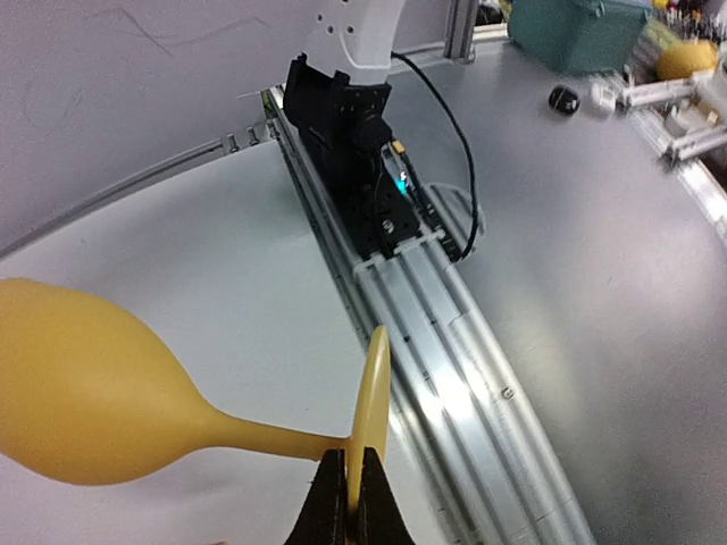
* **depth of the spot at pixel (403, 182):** 406 mm
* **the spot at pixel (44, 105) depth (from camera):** 335 mm
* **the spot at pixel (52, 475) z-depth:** 87 mm
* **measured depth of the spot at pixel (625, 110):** 480 mm
